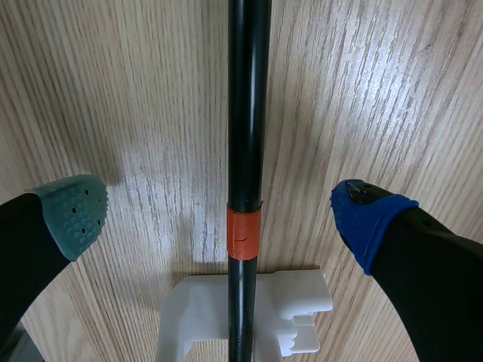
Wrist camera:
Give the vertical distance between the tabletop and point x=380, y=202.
around 4 centimeters
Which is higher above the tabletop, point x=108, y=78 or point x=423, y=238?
point x=423, y=238
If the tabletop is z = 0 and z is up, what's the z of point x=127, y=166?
around 0 centimeters
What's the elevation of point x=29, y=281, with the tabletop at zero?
around 5 centimeters
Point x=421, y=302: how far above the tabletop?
around 6 centimeters
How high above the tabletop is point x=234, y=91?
around 2 centimeters
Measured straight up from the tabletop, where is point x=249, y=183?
around 3 centimeters
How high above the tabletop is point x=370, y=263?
around 4 centimeters
